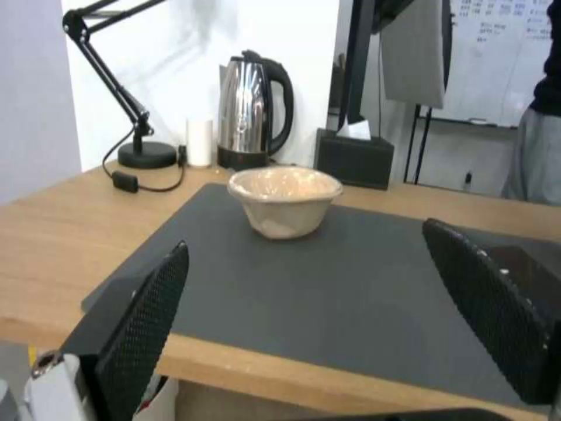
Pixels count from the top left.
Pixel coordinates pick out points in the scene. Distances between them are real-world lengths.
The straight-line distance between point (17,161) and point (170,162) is 45.8cm.
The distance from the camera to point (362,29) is 88.9cm.
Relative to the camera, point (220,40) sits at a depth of 84.3cm.
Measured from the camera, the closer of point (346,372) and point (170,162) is point (346,372).
